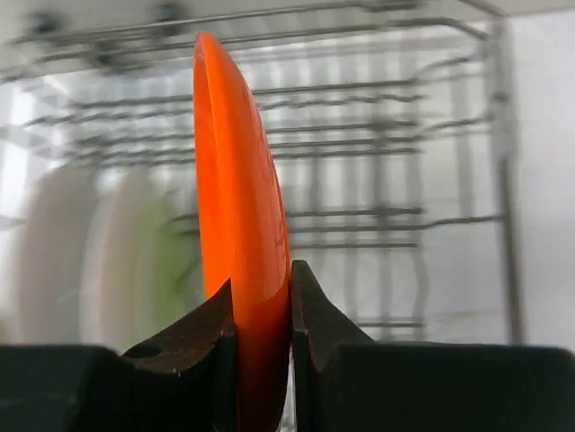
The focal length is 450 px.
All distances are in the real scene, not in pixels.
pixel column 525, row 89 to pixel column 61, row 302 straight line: 43cm
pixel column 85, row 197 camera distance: 34cm
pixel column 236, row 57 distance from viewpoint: 47cm
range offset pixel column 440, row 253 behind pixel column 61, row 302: 11cm
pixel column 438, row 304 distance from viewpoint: 39cm
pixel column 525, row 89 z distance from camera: 42cm
